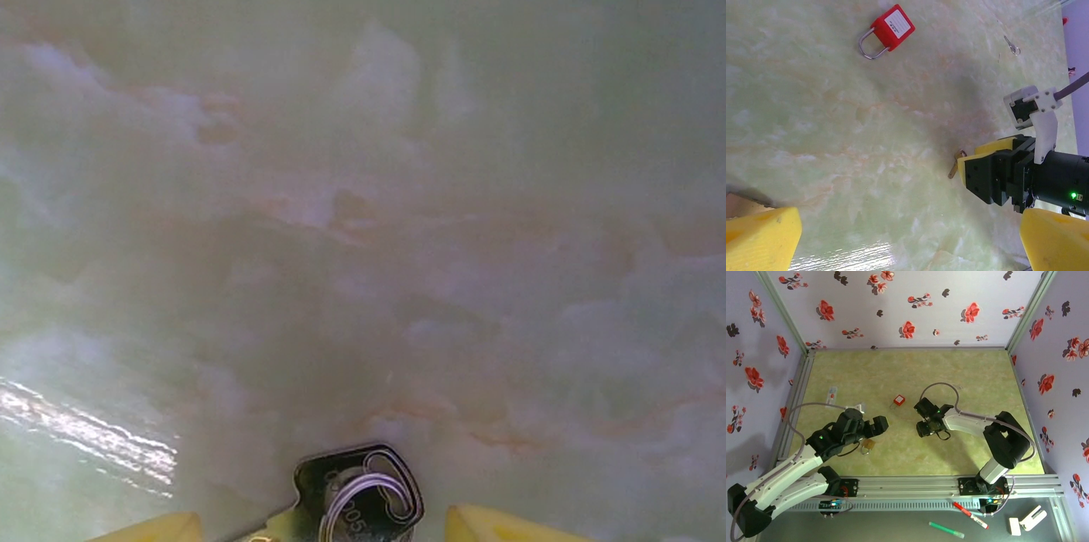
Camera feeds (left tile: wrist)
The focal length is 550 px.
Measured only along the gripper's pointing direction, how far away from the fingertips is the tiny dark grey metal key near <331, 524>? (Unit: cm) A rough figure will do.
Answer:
That'd be 1 cm.
